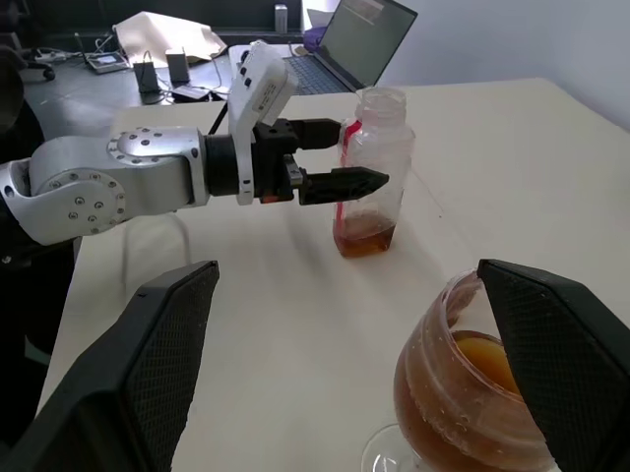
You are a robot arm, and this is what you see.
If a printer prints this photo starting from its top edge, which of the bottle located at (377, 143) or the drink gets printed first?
the bottle
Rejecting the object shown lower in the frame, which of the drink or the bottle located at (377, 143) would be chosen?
the bottle
